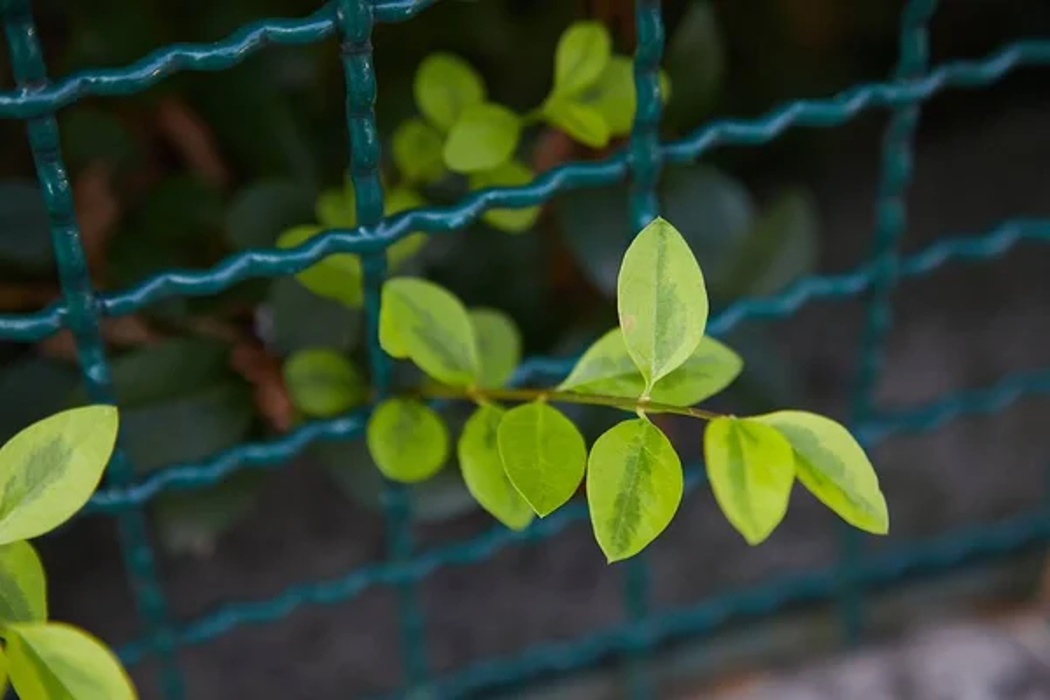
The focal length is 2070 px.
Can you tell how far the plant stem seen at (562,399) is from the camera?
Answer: Depth: 460mm.
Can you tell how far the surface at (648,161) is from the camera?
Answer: Depth: 502mm.
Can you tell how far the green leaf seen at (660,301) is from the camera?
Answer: Depth: 428mm.
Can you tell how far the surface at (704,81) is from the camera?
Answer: Depth: 558mm.
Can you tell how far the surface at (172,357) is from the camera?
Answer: Depth: 540mm.
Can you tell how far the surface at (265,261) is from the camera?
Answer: Depth: 481mm.
